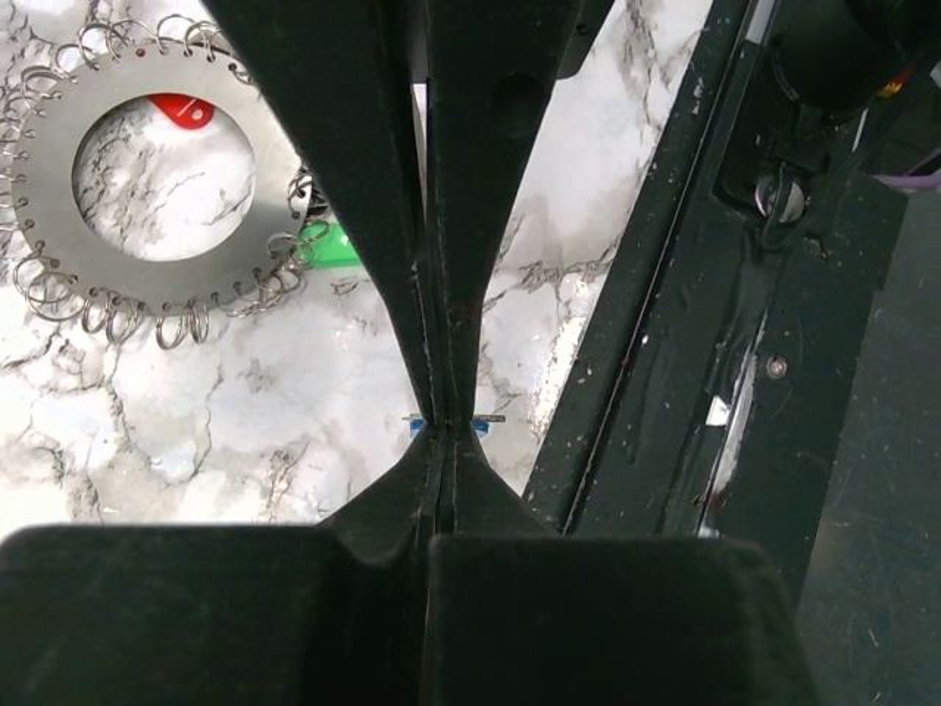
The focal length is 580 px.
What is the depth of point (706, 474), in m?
0.30
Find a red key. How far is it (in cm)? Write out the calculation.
Position in the image: (191, 113)
Opposite edges: (151, 100), (209, 120)
Apparent size = √((209 − 151)² + (120 − 100)²) = 61 px
Real size ≈ 3.0 cm
Depth = focal length × real size ÷ apparent size = 580 × 3.0 ÷ 61 = 28.5 cm
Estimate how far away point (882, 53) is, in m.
0.29
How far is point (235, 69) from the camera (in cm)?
28.9
